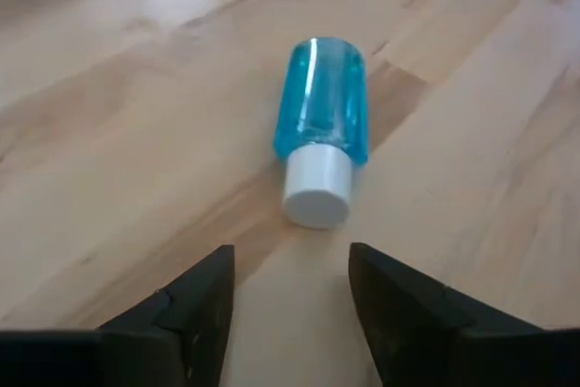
Question: Is the small blue bottle beyond where the jaws end up after a 1 cm advance along their pointing direction? Answer yes or no.
Answer: yes

Question: Along the tool's up/down axis, how far is the small blue bottle from the gripper's pointing line (centimeters)?
Answer: 3.4 cm up

Question: Along the tool's pointing axis, how far past the tip is the white cap (centimeters)?
Answer: about 0.7 cm

Question: How far should the fingers shift up or down, in the wrist frame, to be in line with the white cap (centimeters)?
Answer: 2.0 cm up

